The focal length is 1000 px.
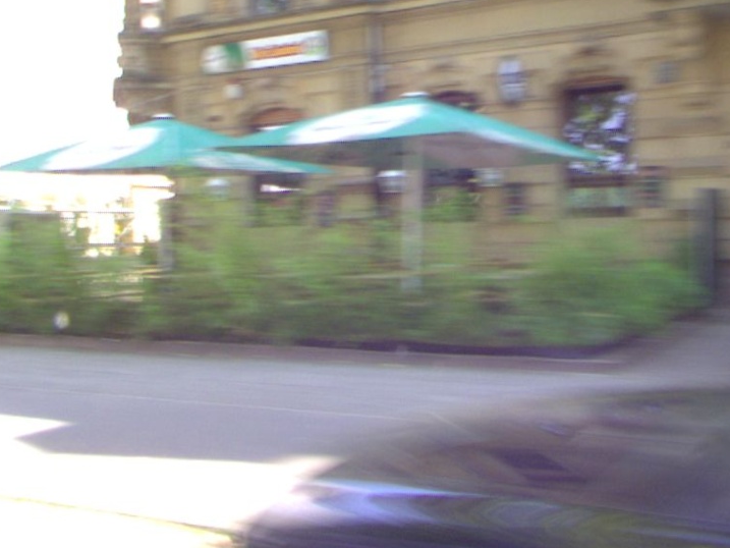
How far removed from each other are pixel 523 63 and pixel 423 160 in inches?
85.4

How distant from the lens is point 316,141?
1243 cm

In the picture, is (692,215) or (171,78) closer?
(692,215)

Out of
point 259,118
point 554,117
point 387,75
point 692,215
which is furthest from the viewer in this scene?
point 259,118

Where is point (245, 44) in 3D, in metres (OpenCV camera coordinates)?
(-2.15, -4.01, 18.10)

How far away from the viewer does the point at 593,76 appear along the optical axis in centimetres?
1539

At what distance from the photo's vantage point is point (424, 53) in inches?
656

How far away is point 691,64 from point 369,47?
5507 millimetres

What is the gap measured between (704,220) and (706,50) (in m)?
2.70

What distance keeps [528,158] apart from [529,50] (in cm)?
209

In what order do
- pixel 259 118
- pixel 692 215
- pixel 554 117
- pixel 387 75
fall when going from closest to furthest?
pixel 692 215 < pixel 554 117 < pixel 387 75 < pixel 259 118

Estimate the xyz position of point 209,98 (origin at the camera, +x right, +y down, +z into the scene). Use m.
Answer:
(-2.94, -3.19, 18.83)

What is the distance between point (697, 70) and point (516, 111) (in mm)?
2886

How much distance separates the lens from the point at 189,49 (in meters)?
18.9

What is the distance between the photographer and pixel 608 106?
19.9 meters

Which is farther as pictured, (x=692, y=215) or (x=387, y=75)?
(x=387, y=75)

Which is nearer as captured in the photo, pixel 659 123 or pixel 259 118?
pixel 659 123

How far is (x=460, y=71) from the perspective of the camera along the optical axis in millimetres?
16377

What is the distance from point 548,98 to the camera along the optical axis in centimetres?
1563

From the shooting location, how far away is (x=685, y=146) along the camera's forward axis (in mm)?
14493

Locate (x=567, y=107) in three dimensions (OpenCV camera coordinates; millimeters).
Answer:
(3259, -2567, 15987)

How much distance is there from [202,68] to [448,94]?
503 cm

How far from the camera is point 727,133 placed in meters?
14.2
